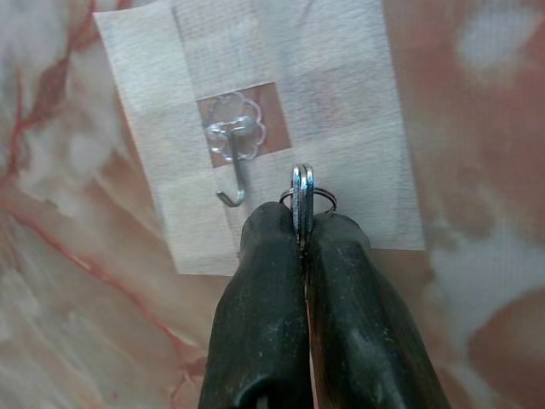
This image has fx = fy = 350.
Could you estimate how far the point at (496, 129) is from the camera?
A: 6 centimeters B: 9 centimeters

B

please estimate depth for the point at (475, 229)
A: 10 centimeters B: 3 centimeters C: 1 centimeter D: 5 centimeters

A

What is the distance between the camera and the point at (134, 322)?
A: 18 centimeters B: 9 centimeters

A

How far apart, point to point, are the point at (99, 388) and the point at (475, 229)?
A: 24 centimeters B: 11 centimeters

A

